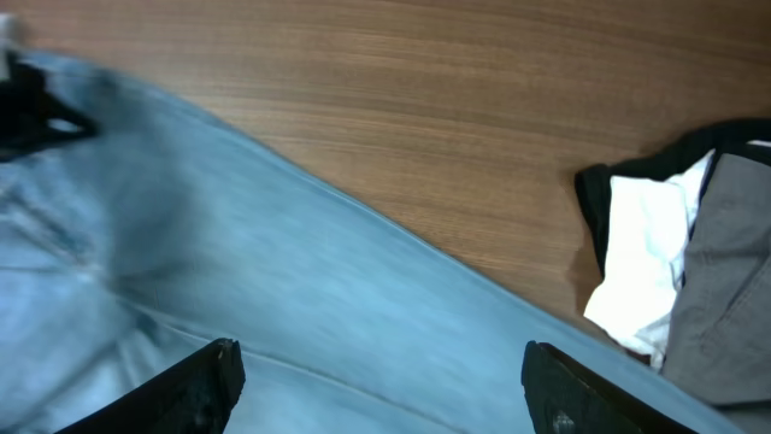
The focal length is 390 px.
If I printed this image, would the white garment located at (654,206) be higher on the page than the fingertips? Yes.
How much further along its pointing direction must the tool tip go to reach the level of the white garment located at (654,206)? 283 mm.
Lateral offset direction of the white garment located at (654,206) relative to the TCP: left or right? Right.
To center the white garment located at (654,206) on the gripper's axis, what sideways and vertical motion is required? Right: 268 mm, then down: 80 mm.
